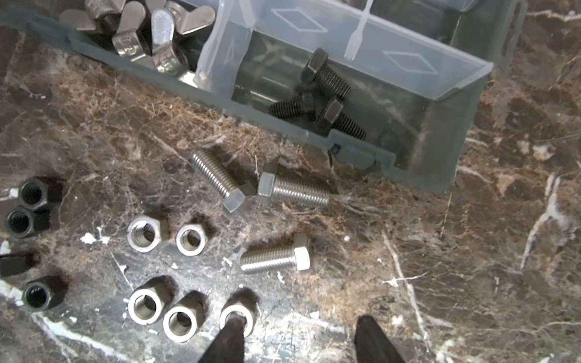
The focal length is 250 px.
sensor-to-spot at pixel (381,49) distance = 153 millimeters
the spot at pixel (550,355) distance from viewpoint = 181 millimeters
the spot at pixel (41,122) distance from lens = 199 millimeters
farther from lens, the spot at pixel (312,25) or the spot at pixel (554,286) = the spot at pixel (554,286)
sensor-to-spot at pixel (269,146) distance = 192 millimeters
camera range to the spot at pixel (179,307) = 180 millimeters
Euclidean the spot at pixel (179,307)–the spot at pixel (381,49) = 206 millimeters
